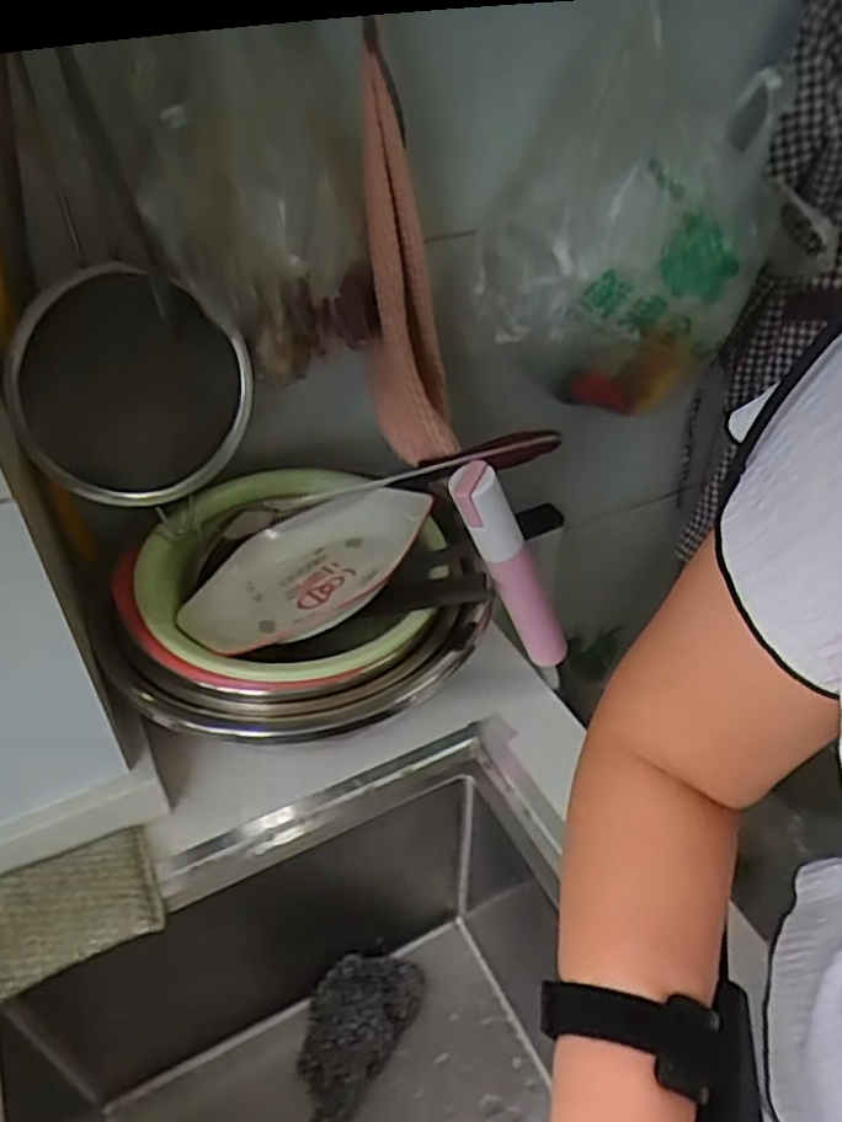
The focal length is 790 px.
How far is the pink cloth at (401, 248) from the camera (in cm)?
64.0
